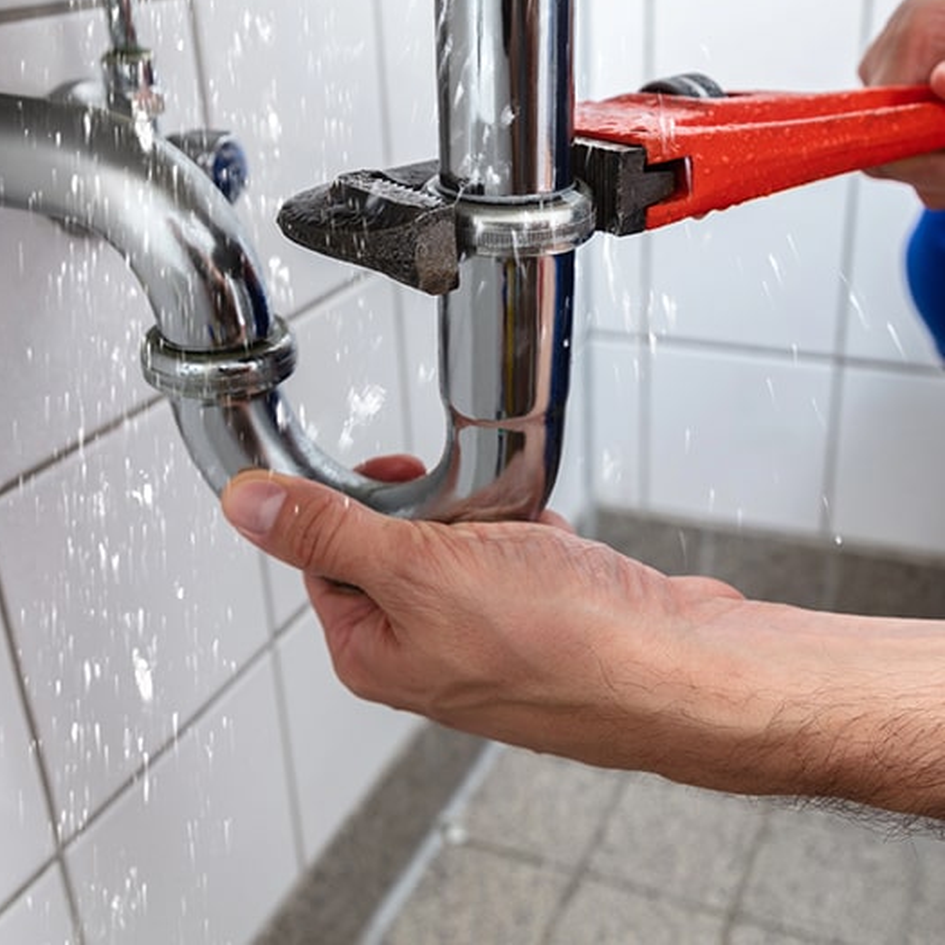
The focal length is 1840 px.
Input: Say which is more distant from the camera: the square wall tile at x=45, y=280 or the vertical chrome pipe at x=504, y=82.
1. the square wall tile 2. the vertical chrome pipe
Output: 1.
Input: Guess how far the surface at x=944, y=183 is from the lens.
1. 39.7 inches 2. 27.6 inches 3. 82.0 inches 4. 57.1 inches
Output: 2.
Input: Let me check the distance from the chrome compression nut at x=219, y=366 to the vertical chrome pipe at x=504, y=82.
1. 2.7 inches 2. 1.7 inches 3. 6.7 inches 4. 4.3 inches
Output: 4.
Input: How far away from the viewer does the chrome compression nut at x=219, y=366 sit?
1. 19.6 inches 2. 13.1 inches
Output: 1.
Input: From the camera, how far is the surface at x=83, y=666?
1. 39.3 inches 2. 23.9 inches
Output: 2.
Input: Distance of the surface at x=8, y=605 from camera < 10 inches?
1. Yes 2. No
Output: 2.
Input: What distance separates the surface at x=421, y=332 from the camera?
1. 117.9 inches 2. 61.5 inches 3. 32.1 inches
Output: 3.
